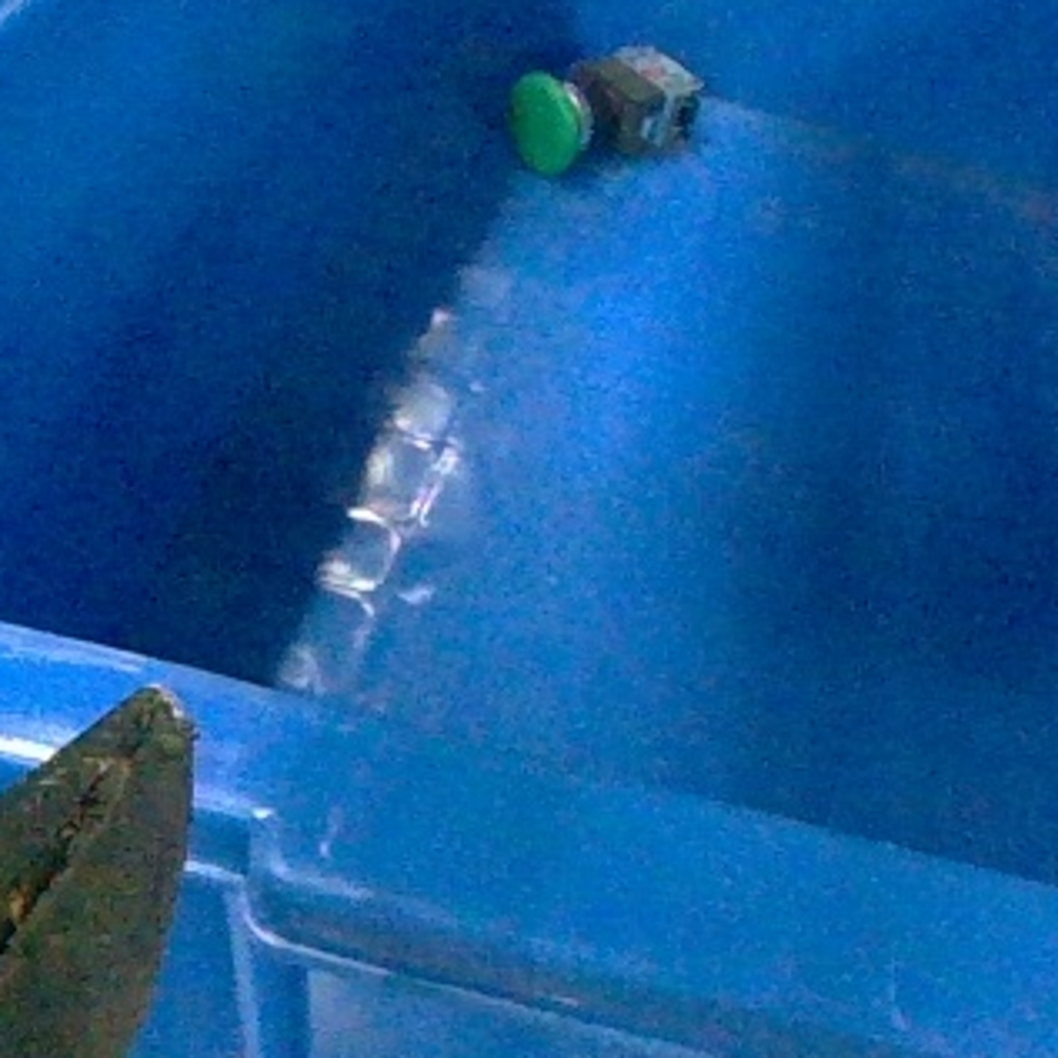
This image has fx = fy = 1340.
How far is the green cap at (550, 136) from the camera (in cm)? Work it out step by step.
Physical size ≈ 3.9 cm
Endpoints: (550, 75), (550, 175)
Size in pixels = 175 − 75 = 100 px
Distance from the camera = focal length × physical size / size in pixels = 1340 × 3.9 / 100 = 52.3 cm
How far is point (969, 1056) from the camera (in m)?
0.131
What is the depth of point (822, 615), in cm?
40.1
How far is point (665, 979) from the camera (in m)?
0.133
